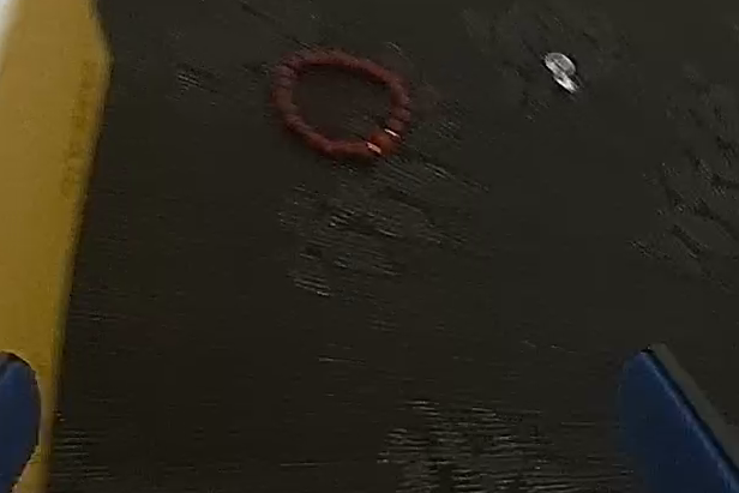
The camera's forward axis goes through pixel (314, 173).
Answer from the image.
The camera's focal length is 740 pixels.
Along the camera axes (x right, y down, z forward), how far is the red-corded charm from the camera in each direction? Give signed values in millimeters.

(27, -3, 336)

